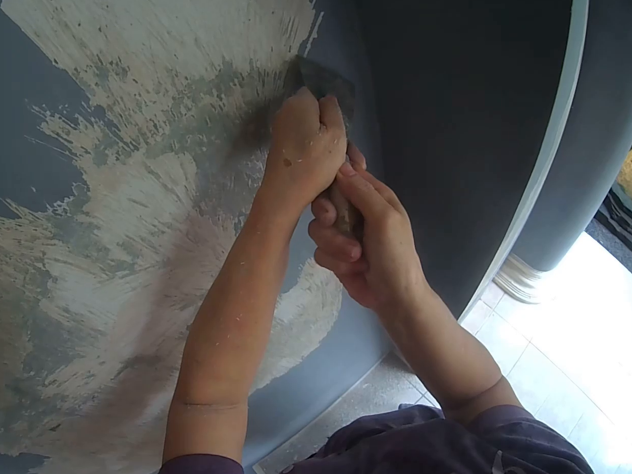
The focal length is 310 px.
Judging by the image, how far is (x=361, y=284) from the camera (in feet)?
0.763

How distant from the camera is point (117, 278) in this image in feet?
0.789

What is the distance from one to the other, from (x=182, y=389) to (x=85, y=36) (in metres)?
0.294

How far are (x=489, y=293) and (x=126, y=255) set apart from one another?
5.976 feet

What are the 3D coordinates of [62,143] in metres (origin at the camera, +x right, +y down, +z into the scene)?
(-0.165, -0.063, 0.149)

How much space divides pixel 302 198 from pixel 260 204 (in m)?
0.030

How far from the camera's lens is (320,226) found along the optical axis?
22.6 cm

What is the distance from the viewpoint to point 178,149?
22.1 centimetres

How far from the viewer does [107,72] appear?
148 mm

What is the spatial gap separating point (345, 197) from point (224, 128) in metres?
0.114

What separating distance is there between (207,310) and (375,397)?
1507mm

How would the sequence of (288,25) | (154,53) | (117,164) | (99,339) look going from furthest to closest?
(99,339)
(288,25)
(117,164)
(154,53)

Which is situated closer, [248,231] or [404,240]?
[404,240]

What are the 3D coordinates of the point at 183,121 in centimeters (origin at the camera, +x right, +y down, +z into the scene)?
(-9.8, -8.8, 21.0)

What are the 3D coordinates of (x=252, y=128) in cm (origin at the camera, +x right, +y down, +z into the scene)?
(-5.4, -9.5, 25.9)

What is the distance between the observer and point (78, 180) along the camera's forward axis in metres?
0.173

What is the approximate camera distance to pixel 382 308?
23.3 cm

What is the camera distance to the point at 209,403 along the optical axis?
244mm

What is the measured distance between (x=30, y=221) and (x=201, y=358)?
7.08 inches

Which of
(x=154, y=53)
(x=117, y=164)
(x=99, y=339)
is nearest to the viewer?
(x=154, y=53)

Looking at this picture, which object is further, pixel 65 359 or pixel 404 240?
pixel 65 359

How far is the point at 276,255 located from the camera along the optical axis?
232 mm

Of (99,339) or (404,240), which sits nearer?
(404,240)
